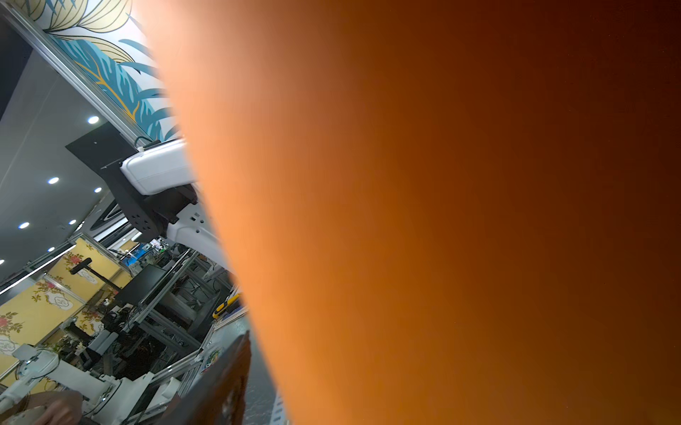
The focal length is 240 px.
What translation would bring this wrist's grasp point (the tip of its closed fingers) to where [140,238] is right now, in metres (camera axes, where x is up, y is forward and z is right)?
(0.006, 0.298, -0.321)

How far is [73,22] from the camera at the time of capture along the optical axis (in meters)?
0.560

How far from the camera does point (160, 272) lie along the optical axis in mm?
2082

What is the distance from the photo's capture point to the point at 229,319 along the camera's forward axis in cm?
80.2

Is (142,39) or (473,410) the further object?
(142,39)

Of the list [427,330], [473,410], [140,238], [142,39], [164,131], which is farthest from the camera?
[164,131]

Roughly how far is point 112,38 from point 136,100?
12.9 cm

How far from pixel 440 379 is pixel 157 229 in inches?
17.08

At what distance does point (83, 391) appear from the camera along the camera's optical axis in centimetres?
71.8

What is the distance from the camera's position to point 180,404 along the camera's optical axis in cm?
6.3

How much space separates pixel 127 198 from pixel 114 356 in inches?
98.04

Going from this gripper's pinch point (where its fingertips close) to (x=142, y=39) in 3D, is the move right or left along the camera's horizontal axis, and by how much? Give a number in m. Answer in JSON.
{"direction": "left", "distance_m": 0.454}

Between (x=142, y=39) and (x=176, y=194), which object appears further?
(x=142, y=39)

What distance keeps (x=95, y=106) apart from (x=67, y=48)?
0.127 metres

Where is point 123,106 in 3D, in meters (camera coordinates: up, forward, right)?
(0.258, 0.641, -0.566)

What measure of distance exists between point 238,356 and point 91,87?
34.60 inches

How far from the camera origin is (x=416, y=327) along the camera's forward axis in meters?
0.092

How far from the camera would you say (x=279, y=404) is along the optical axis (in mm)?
423

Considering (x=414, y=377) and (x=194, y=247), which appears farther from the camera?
(x=194, y=247)

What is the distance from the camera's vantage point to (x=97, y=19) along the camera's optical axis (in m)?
0.554

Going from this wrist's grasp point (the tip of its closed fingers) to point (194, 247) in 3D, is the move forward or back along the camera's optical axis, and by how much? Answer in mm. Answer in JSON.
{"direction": "forward", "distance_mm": 313}

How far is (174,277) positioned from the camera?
2.081 m

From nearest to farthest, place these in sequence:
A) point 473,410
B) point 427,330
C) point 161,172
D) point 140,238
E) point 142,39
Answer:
point 473,410
point 427,330
point 161,172
point 140,238
point 142,39

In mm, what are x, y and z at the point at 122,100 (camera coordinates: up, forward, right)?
(269, 635, -563)

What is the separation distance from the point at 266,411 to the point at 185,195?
386 mm

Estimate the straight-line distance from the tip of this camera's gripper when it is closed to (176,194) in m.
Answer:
0.410

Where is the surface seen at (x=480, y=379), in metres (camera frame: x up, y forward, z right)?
(-0.059, 0.088, 0.054)
